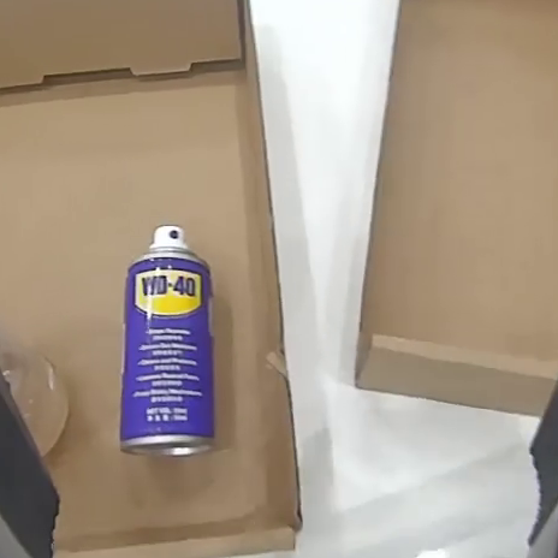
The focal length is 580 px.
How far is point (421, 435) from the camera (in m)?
0.29
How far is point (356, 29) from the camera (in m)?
0.39
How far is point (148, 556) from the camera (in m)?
0.21
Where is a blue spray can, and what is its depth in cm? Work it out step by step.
Pixel: (168, 291)
Endpoints: (125, 340), (212, 340)
Apparent size = 212 − 125 = 87 px
Real size ≈ 4.0 cm
Distance = focal length × real size / apparent size = 580 × 4.0 / 87 = 26.7 cm
